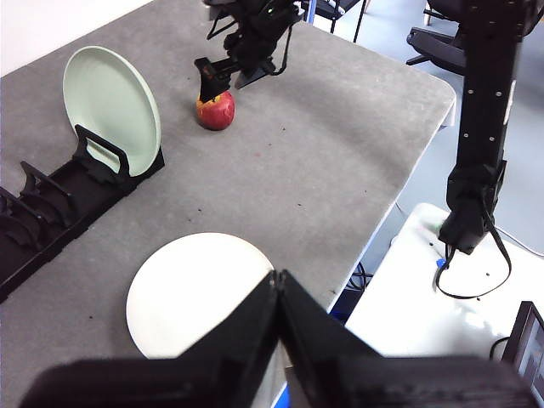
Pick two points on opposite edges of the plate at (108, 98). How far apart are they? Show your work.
Real size: about 19.1 cm
Opposite edges: (66, 66), (159, 143)
Size in the image = sqrt((159 - 66)^2 + (143 - 66)^2) = 121 px
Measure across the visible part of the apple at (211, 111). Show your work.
Real size: about 6.7 cm
Opposite edges: (197, 114), (233, 108)
Size in the image = sqrt((233 - 197)^2 + (114 - 108)^2) = 36 px
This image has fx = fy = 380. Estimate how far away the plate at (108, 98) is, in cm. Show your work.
Distance = focal length * real size / size in the image = 380 * 19.1 / 121 = 60.0 cm
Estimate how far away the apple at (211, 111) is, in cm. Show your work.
Distance = focal length * real size / size in the image = 380 * 6.7 / 36 = 70.7 cm
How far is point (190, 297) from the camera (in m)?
0.53
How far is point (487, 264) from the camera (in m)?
0.62
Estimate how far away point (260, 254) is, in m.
0.57
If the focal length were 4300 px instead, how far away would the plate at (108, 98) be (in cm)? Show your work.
Distance = focal length * real size / size in the image = 4300 * 19.1 / 121 = 678.8 cm
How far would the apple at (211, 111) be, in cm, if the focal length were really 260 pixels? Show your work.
Distance = focal length * real size / size in the image = 260 * 6.7 / 36 = 48.4 cm
